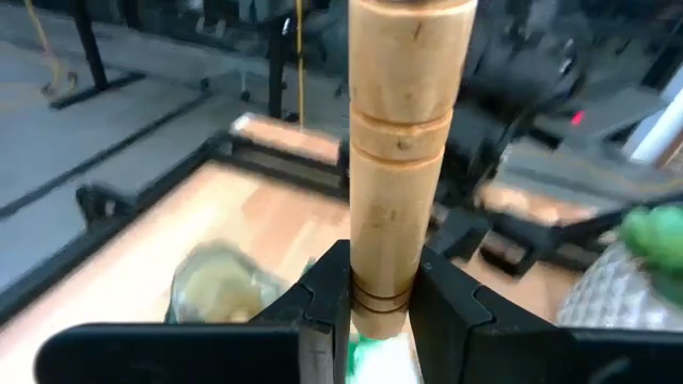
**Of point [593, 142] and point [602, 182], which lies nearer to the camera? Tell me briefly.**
Closer: point [593, 142]

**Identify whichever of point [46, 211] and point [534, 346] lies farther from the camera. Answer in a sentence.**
Point [46, 211] is farther.

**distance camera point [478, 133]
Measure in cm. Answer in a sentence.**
It's 25.6 centimetres away.

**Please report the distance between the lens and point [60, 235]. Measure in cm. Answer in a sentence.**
The depth is 144.0 centimetres.

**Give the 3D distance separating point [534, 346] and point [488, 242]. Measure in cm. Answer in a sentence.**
I'd say 25.9 centimetres.

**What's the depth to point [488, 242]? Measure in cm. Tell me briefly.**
Close to 28.1 centimetres.

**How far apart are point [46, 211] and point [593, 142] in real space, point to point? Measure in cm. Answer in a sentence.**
They're about 203.3 centimetres apart.

